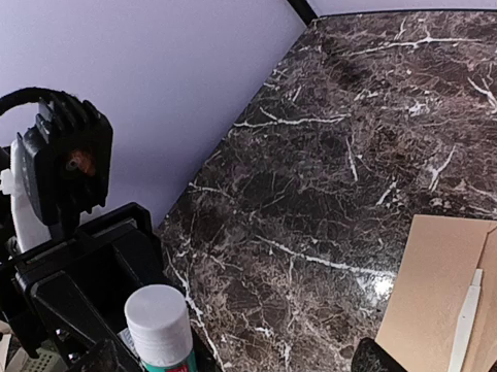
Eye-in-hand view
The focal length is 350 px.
Splitting the image with a vertical line between the envelope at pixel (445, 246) and the glue tube, is the envelope in the left or right part?

right

To separate the glue tube from the envelope by inserting the gripper between them, on which side of the glue tube does it enter in the image, right or left?

right

Which would a tape measure from the camera show a smaller reading for, the glue tube or the envelope?

the glue tube

